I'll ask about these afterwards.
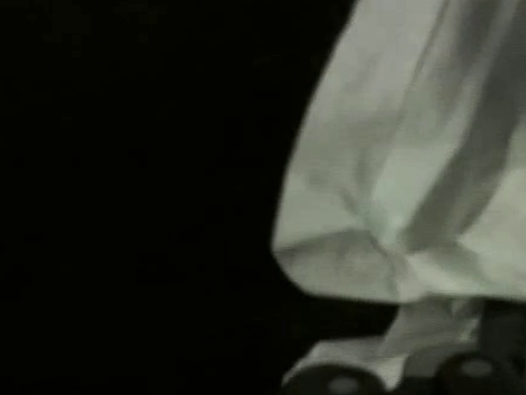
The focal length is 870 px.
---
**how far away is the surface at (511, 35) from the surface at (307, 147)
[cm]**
3.8 centimetres

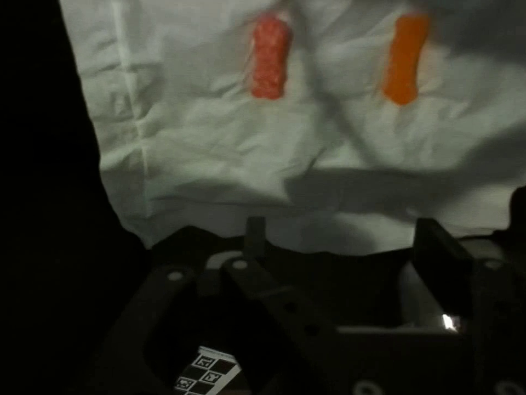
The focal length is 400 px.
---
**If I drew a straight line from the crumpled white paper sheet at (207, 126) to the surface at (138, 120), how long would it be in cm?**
2.9 centimetres

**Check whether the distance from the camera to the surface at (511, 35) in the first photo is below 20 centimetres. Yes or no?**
Yes

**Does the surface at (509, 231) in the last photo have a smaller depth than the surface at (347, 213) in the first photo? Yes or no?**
No

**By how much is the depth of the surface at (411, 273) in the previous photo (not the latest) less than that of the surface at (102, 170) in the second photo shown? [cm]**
4.8 centimetres

